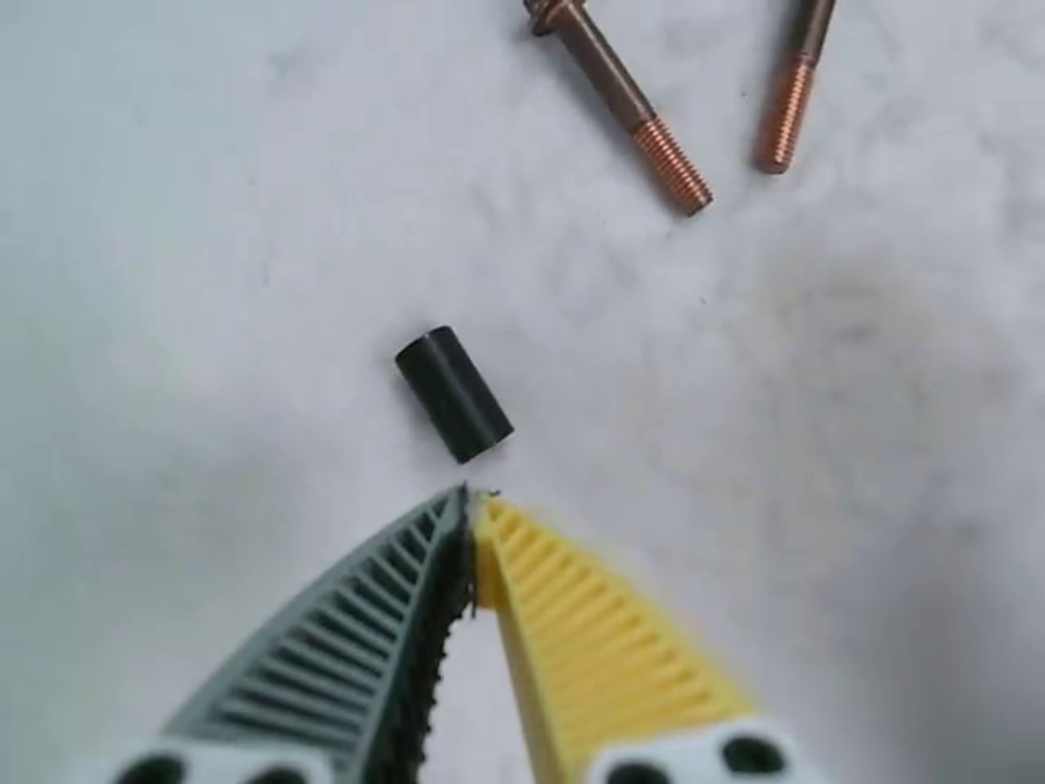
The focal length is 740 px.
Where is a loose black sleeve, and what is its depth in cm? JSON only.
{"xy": [454, 394], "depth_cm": 19.4}
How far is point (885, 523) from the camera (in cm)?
19.8
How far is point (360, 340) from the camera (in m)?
0.210
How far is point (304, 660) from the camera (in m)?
0.091
